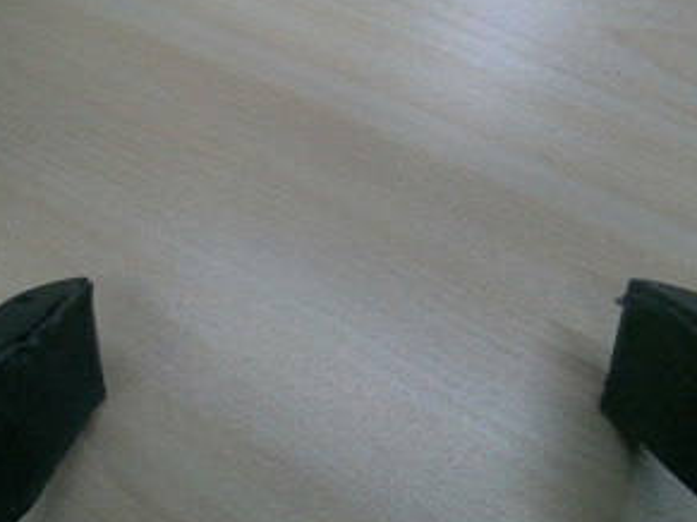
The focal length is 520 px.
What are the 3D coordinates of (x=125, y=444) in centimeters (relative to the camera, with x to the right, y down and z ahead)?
(-4.1, 3.3, 9.2)

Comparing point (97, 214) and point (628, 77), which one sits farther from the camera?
point (628, 77)

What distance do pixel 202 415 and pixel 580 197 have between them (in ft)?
0.314

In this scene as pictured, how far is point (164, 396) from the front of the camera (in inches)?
3.78

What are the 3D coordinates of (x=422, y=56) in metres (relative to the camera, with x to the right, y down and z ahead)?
(0.020, -0.055, 0.141)

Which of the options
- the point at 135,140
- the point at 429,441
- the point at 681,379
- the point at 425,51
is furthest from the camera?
the point at 425,51

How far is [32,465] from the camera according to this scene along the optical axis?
64 mm

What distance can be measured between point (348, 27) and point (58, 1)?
0.273 ft

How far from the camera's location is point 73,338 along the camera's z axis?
72 mm

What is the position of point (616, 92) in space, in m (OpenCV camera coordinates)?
(0.069, -0.044, 0.140)

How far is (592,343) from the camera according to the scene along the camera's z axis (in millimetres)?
108

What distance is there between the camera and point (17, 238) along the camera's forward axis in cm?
10.7

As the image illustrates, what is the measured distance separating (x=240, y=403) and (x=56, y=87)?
0.312ft

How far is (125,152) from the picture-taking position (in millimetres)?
120

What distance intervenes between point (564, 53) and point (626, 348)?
0.312 feet

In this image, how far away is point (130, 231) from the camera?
11.1cm

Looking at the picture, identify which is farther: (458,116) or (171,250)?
(458,116)

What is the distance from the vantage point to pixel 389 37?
14.3 centimetres

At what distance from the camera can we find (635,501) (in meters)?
0.096

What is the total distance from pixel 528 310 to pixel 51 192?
10.8 cm

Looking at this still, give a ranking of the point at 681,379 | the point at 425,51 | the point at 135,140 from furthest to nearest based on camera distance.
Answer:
the point at 425,51, the point at 135,140, the point at 681,379

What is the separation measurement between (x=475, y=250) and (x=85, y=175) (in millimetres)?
90

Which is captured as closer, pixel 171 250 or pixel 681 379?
pixel 681 379
